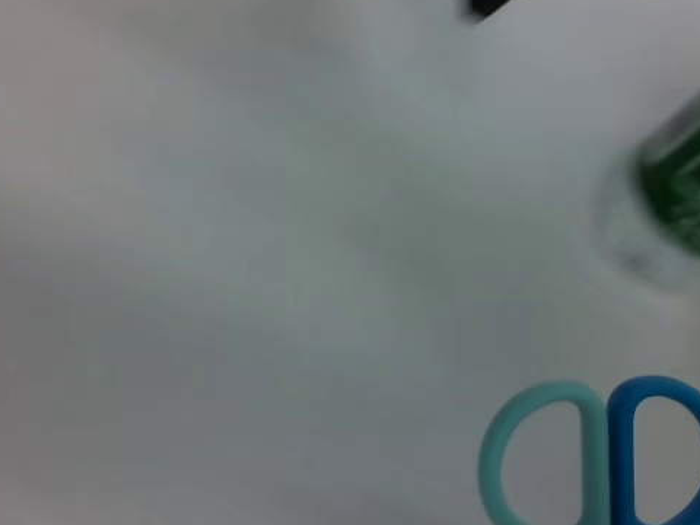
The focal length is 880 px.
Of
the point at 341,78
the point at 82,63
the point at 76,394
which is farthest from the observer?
the point at 341,78

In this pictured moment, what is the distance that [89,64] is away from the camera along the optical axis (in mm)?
308

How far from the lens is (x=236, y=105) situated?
1.061 ft

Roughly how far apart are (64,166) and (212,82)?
0.212 feet

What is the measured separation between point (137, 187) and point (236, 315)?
54 millimetres

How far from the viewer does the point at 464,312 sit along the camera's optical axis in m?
0.32

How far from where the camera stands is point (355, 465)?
280 mm

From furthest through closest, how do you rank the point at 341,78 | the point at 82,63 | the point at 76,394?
1. the point at 341,78
2. the point at 82,63
3. the point at 76,394

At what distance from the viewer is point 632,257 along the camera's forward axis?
0.36 m

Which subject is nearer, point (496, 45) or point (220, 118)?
point (220, 118)

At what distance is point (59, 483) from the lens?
0.809 feet

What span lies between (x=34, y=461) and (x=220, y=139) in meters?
0.13

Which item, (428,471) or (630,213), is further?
(630,213)

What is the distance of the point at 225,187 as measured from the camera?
12.09 inches

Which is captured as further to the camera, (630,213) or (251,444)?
(630,213)

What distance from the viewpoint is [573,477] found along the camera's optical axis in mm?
308

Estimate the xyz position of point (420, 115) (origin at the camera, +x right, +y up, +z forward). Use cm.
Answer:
(2.9, 5.9, 35.5)

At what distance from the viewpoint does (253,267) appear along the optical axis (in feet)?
0.98

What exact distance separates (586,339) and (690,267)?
5.3 cm

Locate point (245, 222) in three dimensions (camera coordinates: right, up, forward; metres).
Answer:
(-0.036, 0.014, 0.304)

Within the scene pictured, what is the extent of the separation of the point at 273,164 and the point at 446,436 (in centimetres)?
11.4

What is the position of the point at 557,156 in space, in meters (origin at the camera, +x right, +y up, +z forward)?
(0.089, 0.045, 0.375)
